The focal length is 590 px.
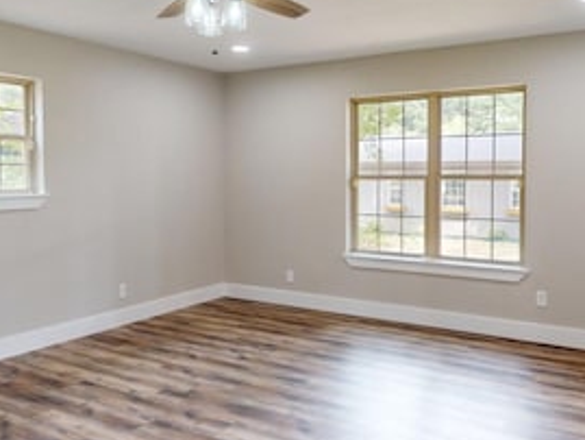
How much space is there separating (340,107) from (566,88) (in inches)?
78.7

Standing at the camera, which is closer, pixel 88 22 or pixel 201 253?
pixel 88 22

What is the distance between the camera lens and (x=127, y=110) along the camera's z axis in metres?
5.25

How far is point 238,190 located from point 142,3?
296 centimetres

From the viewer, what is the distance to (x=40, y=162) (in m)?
4.55

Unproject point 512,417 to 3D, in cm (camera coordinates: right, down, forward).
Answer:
(122, 109, 340)

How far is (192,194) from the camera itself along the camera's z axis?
611cm

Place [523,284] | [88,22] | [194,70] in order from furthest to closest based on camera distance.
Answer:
1. [194,70]
2. [523,284]
3. [88,22]

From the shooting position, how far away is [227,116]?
6384 mm

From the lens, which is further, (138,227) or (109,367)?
(138,227)

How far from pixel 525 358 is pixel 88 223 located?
3.63 m

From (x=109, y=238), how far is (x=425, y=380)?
2920 mm

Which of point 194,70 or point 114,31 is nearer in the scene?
point 114,31

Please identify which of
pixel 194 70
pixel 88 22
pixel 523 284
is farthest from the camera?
pixel 194 70

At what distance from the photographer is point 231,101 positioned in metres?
6.34

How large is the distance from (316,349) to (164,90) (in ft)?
9.43

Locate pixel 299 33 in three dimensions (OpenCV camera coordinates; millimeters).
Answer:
(44, -1465, 4520)

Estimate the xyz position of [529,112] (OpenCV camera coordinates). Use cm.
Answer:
(192, -89, 479)

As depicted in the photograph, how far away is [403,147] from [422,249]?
0.97 meters

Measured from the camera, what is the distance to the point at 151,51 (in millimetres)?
5185

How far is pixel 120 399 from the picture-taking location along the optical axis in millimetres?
3636

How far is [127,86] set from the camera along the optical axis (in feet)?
17.2

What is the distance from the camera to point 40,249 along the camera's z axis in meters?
4.59
